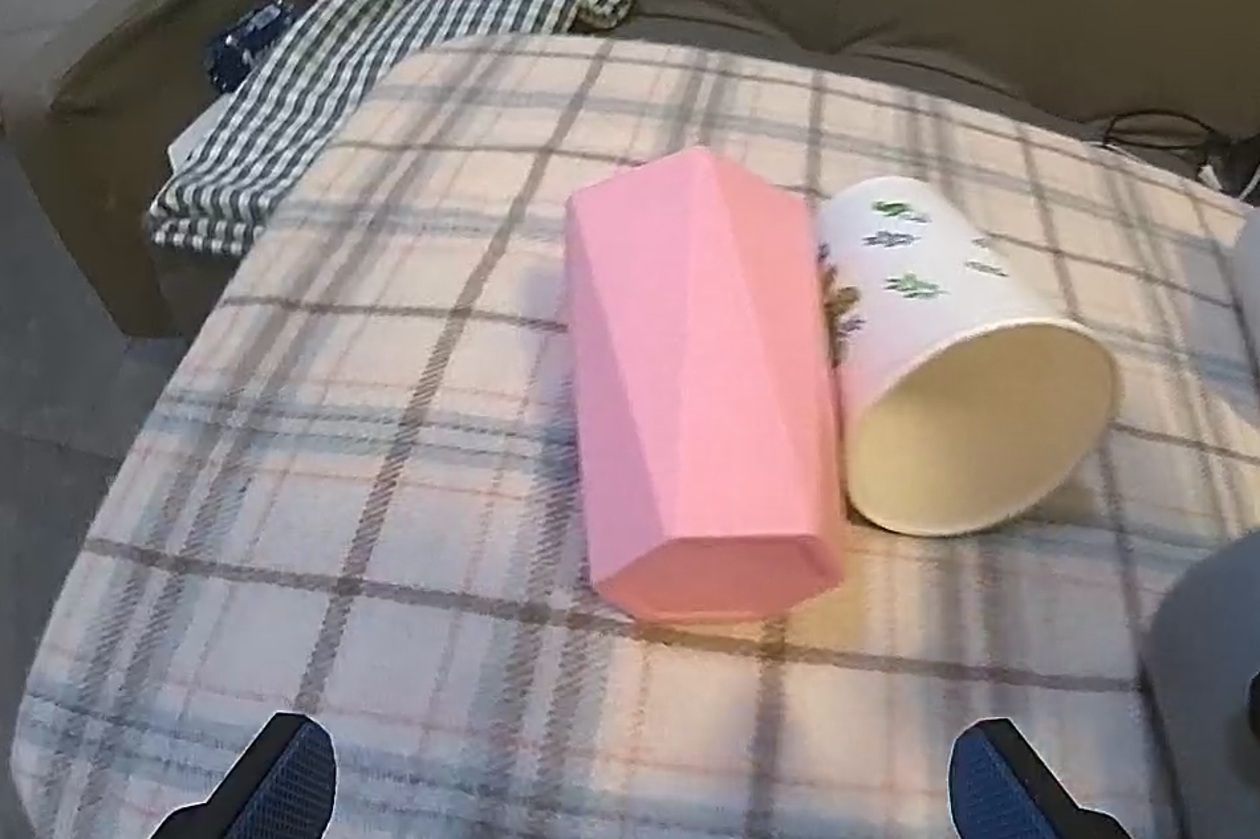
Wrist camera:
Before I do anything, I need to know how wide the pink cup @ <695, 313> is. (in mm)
53 millimeters
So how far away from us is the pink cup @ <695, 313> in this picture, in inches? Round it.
6 inches
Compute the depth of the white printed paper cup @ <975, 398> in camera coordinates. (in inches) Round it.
8 inches
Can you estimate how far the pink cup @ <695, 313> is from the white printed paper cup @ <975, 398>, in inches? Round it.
3 inches
